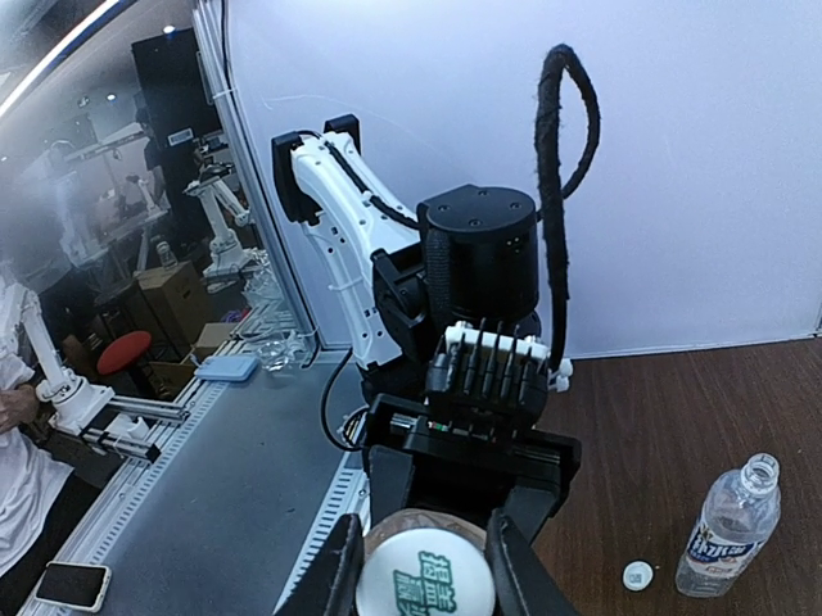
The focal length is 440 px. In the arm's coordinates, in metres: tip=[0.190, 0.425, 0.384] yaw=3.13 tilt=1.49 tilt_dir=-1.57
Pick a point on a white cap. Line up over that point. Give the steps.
White cap: pixel (429, 570)
Spot straight below the gripper: (424, 538)
Gap right in the image ≈ 0.002 m
Gap up in the image ≈ -0.012 m
Image right, in the arm's axes = (cos(yaw), sin(yaw)) = (cos(3.13), sin(3.13)) = (-1.000, 0.012)
Image up, in the arm's axes = (-sin(yaw), cos(yaw)) = (-0.012, -1.000)
Move = gap right × image right + gap up × image up = 0.002 × (-1.000, 0.012) + (-0.012) × (-0.012, -1.000) = (-0.002, 0.012) m
New position = tip + move = (0.190, 0.425) + (-0.002, 0.012) = (0.188, 0.437) m
Distance to move = √((-0.002)² + 0.012²) = 0.012 m
Lined up to begin with (within 0.02 m)? 0.012 < 0.02, so yes
